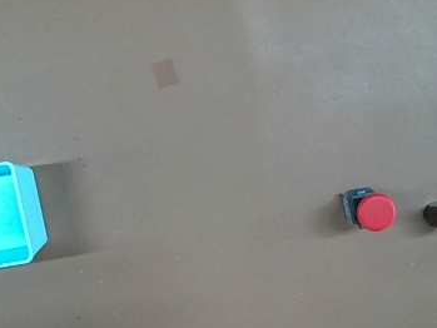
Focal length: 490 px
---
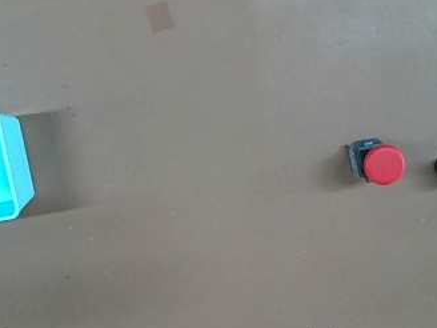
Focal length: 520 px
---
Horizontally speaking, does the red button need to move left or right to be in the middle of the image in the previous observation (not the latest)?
left
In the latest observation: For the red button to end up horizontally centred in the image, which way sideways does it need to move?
left
